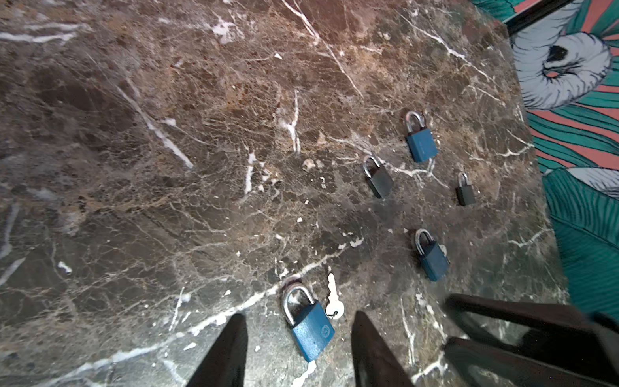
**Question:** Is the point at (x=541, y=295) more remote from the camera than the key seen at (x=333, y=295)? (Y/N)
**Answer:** Y

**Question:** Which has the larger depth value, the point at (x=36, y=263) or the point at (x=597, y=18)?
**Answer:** the point at (x=597, y=18)

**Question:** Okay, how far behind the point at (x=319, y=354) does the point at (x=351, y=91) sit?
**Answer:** 0.075 metres

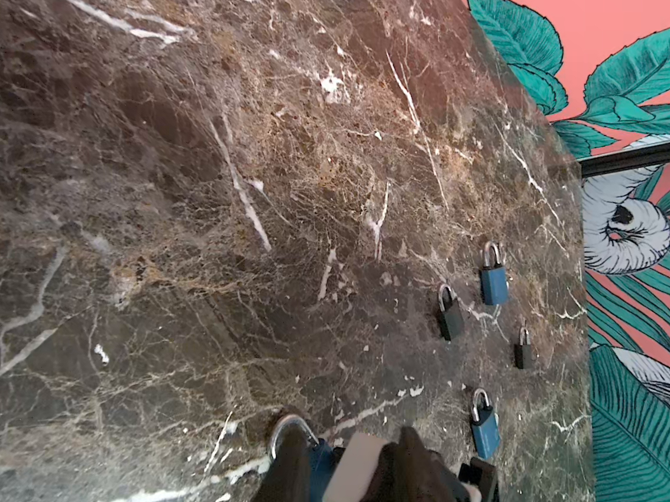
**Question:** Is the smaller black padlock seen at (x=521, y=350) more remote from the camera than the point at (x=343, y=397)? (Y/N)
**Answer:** Y

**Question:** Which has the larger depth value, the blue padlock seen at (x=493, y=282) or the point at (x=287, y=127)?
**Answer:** the blue padlock seen at (x=493, y=282)

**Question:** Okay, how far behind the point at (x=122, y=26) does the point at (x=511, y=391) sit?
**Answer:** 0.295 metres

